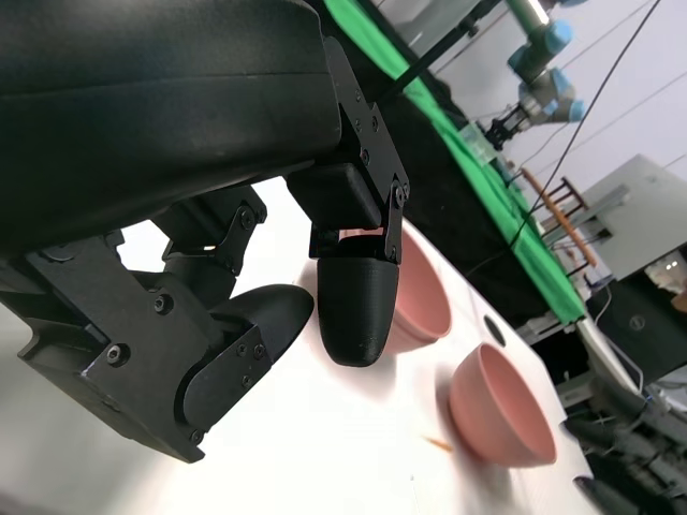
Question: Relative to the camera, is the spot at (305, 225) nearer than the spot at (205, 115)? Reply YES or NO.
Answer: NO

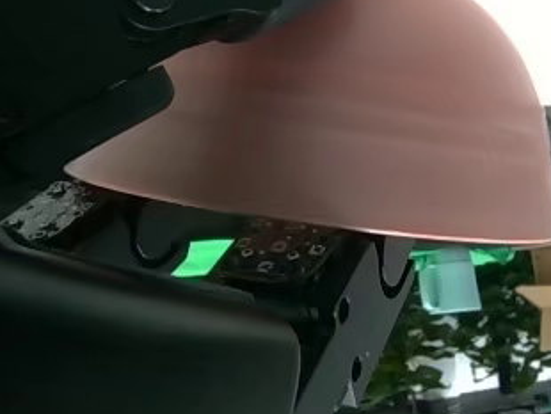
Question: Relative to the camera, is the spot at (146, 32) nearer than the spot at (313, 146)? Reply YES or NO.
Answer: YES

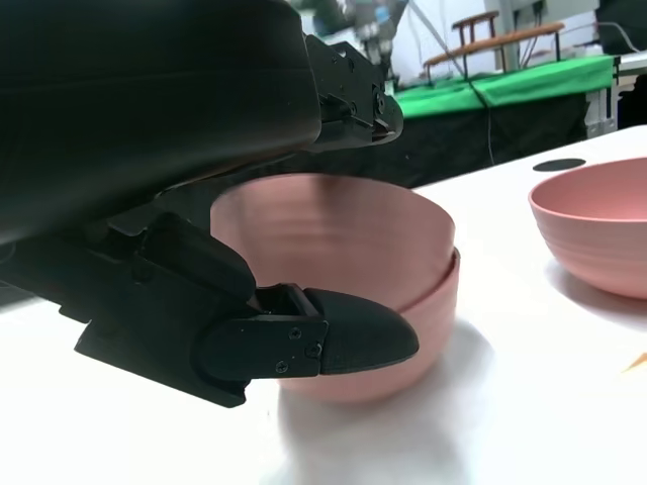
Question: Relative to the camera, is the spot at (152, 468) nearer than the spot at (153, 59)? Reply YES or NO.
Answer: NO

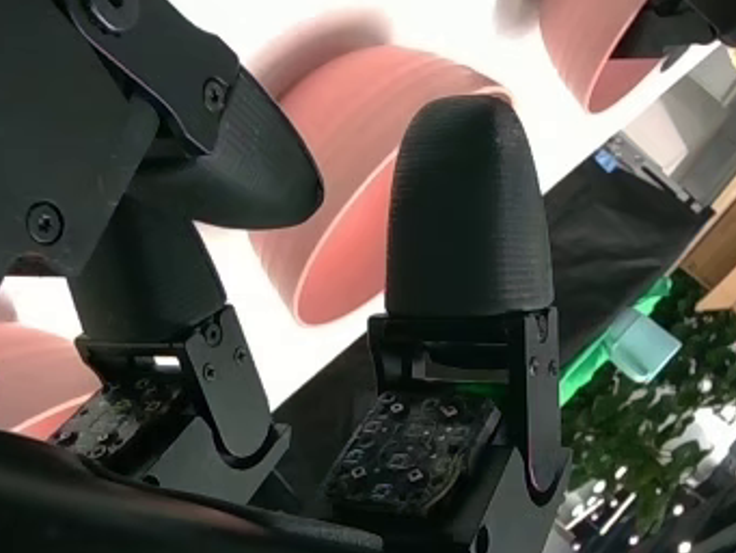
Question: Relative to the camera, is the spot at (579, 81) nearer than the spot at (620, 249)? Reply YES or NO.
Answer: YES

